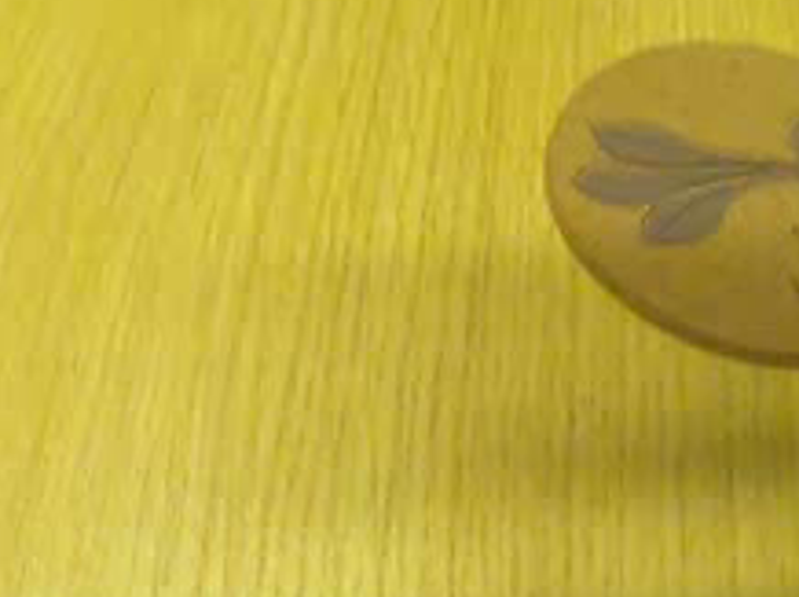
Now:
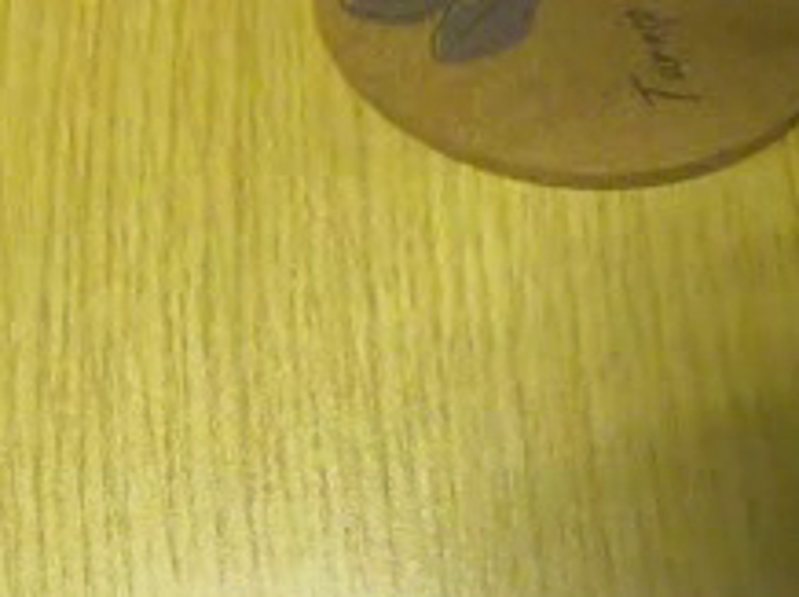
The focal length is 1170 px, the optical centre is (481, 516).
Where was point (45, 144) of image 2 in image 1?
[313, 242]
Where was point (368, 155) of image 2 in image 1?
[578, 306]
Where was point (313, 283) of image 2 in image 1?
[528, 396]
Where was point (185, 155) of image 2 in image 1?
[433, 276]
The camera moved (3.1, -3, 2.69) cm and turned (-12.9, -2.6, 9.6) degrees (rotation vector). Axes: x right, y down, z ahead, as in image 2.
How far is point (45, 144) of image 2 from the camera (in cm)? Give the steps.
Same point in image 1: (313, 242)
Lens distortion: too large to triangulate
Depth ~ 15.6 cm
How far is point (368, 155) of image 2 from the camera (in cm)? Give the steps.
Same point in image 1: (578, 306)
Lens distortion: too large to triangulate
Depth ~ 15.5 cm
